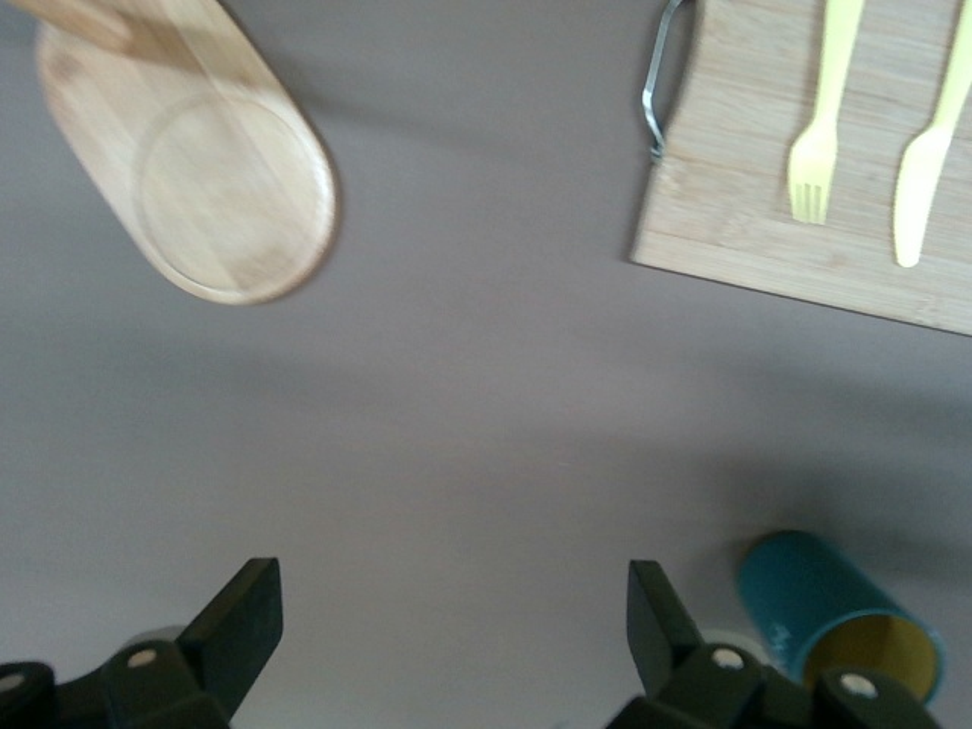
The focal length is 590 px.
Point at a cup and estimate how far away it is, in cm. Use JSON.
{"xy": [822, 615], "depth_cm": 33.5}
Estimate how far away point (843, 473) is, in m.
0.408
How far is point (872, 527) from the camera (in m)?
0.416
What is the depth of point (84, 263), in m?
0.396
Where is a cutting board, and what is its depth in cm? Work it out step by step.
Location: (184, 128)
Edge pixels: (127, 44), (292, 287)
Span in pixels = √((292 - 127)² + (287 - 44)²) = 294 px
Actual span ≈ 17.4 cm
Depth = focal length × actual span / span in pixels = 590 × 17.4 / 294 = 34.9 cm
